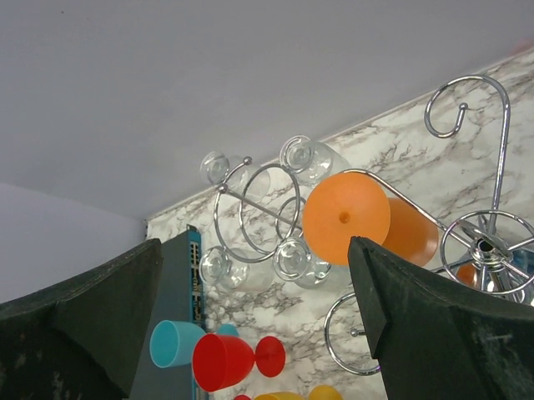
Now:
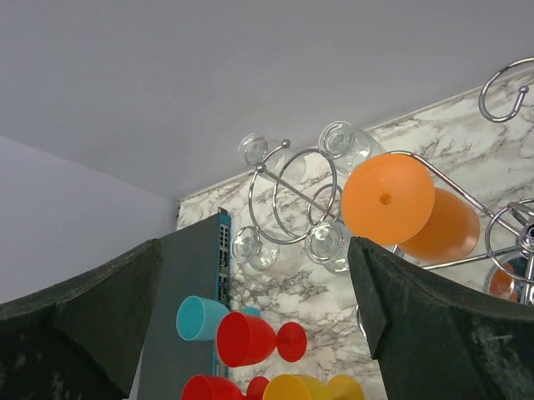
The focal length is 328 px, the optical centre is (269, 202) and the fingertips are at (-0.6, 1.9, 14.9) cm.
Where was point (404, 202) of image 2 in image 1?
[361, 220]
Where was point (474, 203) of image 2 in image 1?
[426, 216]
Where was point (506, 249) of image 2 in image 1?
[460, 261]
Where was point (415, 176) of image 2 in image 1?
[370, 194]
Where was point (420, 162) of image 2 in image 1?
[374, 180]
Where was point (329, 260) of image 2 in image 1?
[299, 276]
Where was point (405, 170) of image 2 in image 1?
[361, 188]
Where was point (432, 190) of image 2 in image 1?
[387, 207]
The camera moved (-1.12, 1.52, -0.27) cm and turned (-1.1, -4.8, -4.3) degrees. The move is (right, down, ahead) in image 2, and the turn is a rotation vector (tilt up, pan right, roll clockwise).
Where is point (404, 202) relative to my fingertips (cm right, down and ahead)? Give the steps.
Same point in image 1: (361, 220)
Lens distortion: small
Corrected for the turn = (361, 220) rotated by (1.1, 4.8, 4.3) degrees = (390, 222)
Shift in y = 222 - 202 = 20 px
Pixels from centre = 222 - 202 = 20 px
Depth = (focal length × move down - pixels from centre × move ahead) / shift = (328 × 1.52 - 20 × (-0.27)) / 20 = (498.56 - (-5.4)) / 20 = 503.96 / 20 = 25.2 cm
Right of the camera = (x - centre x) × depth / focal length = (404 - 269) × 25.2 / 328 = 10.4 cm
Down from the camera = (y - centre y) × depth / focal length = (202 - 202) × 25.2 / 328 = 0.0 cm
Offset = (right, down, depth) - fingertips = (10.4, 0.0, 25.2) - (-0.6, 1.9, 14.9) = (11.0, -1.9, 10.3) cm
If I closed now, would that point be between the fingertips? no
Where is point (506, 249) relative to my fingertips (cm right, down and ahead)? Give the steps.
Same point in image 1: (460, 261)
Lens distortion: small
Corrected for the turn = (460, 261) rotated by (1.1, 4.8, 4.3) degrees = (493, 273)
Shift in y = 273 - 249 = 24 px
Pixels from centre = 273 - 202 = 71 px
Depth = (focal length × move down - pixels from centre × move ahead) / shift = (328 × 1.52 - 71 × (-0.27)) / 24 = (498.56 - (-19.17)) / 24 = 517.73 / 24 = 21.6 cm
Right of the camera ≈ 15.9 cm
Down from the camera ≈ 3.2 cm
Offset = (right, down, depth) - fingertips = (15.9, 3.2, 21.6) - (-0.6, 1.9, 14.9) = (16.5, 1.3, 6.7) cm
If I closed now, would that point be between the fingertips? no
